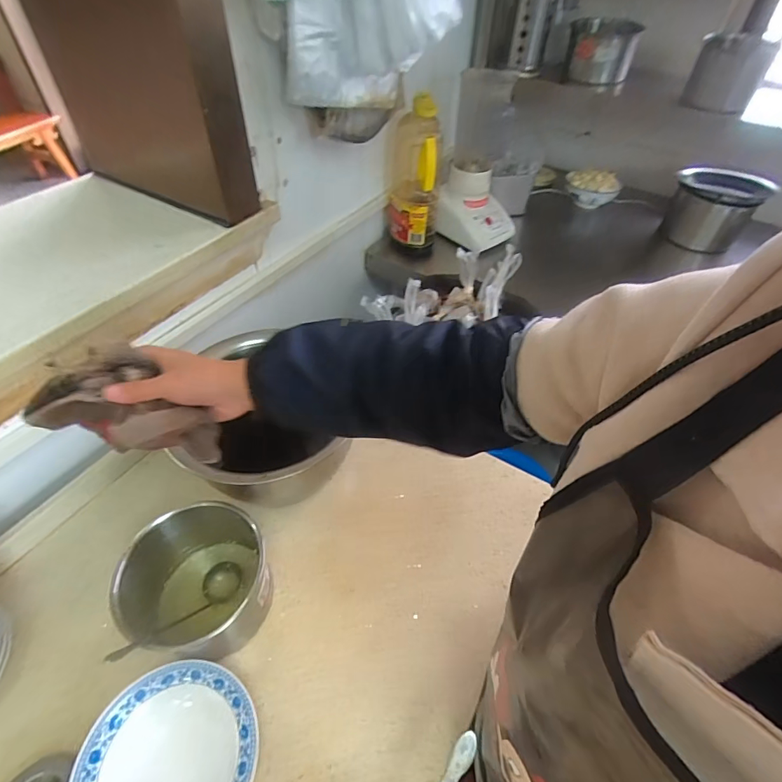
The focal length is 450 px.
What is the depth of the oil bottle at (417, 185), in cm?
95.1
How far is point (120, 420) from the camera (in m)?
0.38
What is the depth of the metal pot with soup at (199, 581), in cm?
52.1
